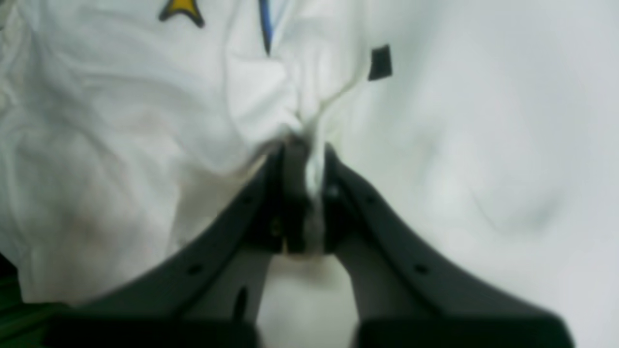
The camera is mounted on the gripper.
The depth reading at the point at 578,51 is 13 cm.
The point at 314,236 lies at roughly 9 cm from the camera.
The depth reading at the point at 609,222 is 13 cm.
